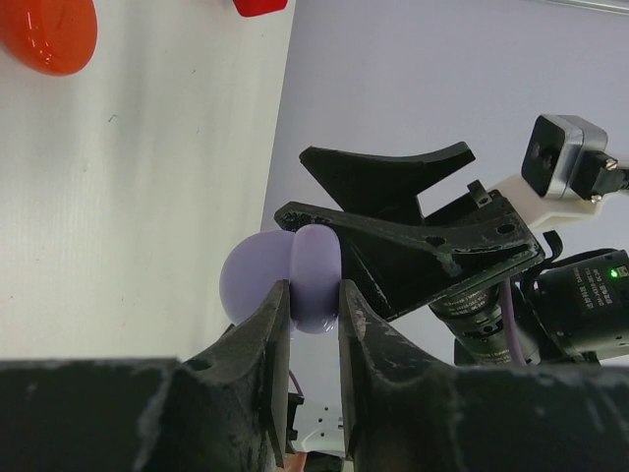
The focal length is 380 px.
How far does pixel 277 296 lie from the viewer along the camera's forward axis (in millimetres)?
121

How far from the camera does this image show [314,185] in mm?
805

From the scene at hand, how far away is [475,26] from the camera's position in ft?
2.368

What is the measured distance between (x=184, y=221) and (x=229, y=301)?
249 mm

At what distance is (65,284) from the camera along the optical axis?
0.226 m

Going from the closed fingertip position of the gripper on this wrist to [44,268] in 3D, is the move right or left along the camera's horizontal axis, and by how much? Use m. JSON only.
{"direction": "left", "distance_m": 0.149}

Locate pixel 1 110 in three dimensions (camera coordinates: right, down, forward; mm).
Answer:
(-139, -54, 165)

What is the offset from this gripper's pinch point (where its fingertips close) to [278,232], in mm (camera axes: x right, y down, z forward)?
(-16, -20, 23)

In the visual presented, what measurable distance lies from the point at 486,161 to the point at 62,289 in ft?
2.468

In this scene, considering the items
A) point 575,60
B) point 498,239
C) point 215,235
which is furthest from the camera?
point 575,60

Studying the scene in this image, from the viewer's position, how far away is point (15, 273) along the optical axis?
0.618 ft

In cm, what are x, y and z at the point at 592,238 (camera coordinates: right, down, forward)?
(56.3, 0.7, 78.7)

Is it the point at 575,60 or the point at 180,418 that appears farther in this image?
the point at 575,60

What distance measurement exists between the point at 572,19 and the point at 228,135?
0.688 meters

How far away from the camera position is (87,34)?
0.181 m

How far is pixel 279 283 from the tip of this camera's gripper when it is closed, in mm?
18

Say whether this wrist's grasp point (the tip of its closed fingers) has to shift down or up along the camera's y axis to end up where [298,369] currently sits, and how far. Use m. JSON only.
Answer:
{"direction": "down", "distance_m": 0.283}

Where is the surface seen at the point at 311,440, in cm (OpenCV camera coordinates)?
(-1.3, 27.8, 51.6)

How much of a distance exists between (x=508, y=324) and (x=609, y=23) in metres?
0.766

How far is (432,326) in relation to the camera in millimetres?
813

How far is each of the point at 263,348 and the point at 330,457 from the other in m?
0.545

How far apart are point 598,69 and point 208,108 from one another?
74.5 cm

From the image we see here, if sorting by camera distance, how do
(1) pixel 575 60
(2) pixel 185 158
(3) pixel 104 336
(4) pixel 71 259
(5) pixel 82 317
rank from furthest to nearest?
(1) pixel 575 60 → (2) pixel 185 158 → (3) pixel 104 336 → (5) pixel 82 317 → (4) pixel 71 259

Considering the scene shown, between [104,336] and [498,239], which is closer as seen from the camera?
[498,239]

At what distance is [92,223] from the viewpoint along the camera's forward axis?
0.242 meters

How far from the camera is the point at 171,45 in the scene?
0.964 feet

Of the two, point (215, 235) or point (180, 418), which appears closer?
point (180, 418)
